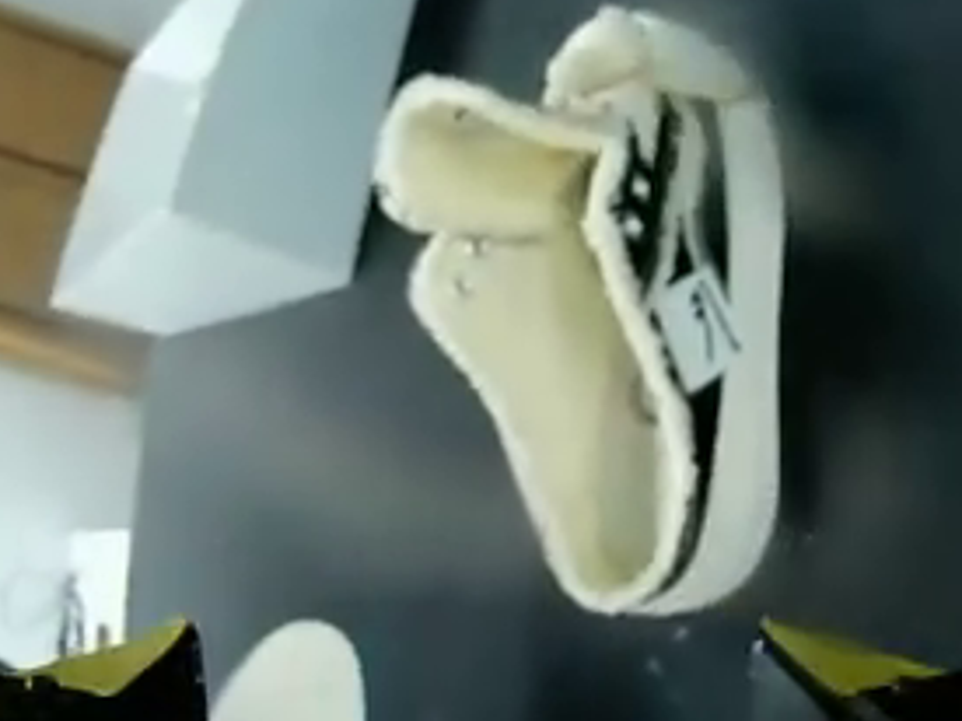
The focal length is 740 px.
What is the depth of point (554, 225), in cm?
28.9
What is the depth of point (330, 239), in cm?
50.0
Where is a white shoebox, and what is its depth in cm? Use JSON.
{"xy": [225, 194], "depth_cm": 44.4}
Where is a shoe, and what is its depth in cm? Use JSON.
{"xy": [645, 117], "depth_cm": 24.5}
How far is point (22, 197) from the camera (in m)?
1.321
